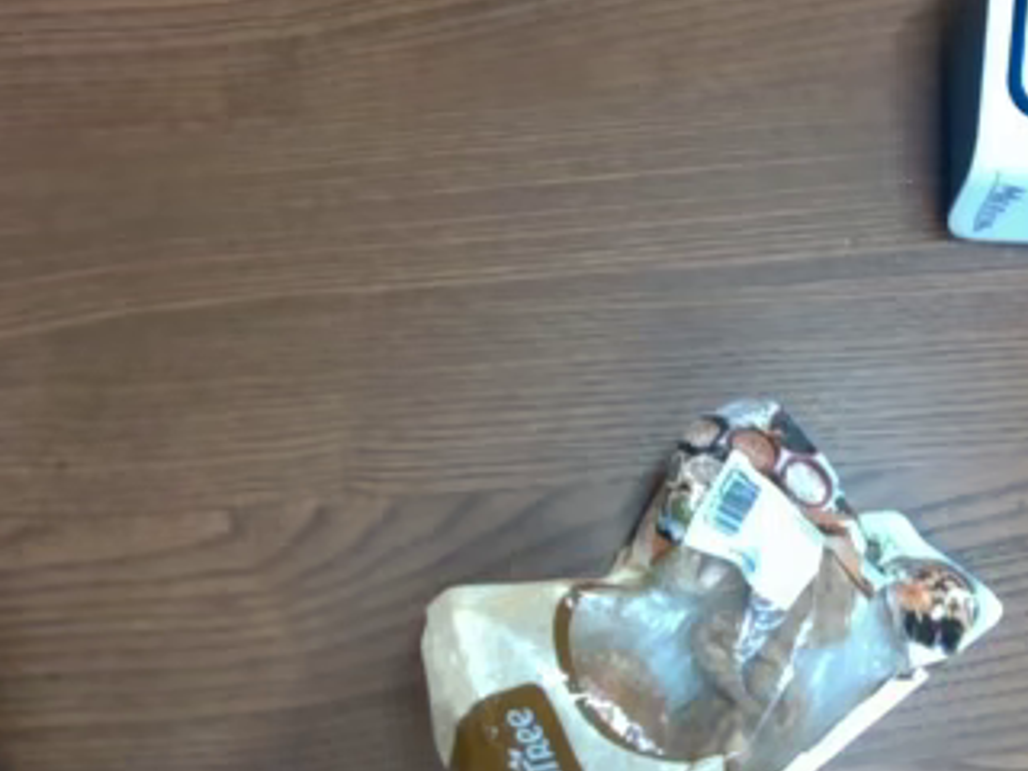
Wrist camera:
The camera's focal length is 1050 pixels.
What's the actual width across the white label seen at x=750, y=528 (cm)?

2.9

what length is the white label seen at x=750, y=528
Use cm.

4.8

